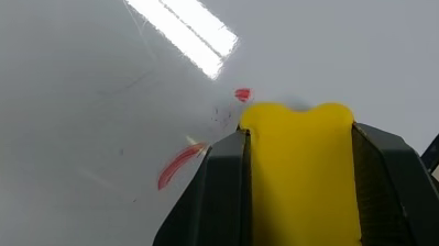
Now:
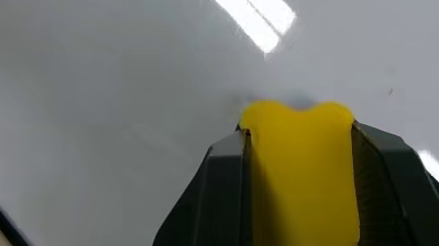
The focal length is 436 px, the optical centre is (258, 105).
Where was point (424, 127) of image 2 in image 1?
hidden
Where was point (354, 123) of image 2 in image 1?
on the gripper
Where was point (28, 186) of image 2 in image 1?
out of view
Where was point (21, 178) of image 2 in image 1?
out of view
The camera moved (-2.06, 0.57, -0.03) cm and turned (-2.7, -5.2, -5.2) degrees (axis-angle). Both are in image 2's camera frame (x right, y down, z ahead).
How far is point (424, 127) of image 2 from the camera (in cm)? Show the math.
In image 1: hidden, so can't triangulate
Estimated depth ≈ 12.7 cm
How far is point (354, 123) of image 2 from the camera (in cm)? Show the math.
In image 1: it moves with the camera, so can't triangulate
Estimated depth ≈ 9.8 cm
